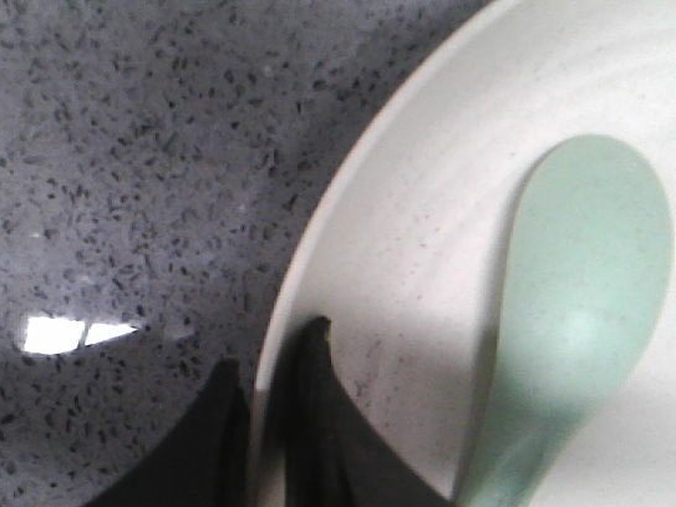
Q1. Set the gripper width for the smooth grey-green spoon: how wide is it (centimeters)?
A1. I'd say 3.5 centimeters.

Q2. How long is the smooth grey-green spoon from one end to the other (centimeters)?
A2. Looks like 8.1 centimeters.

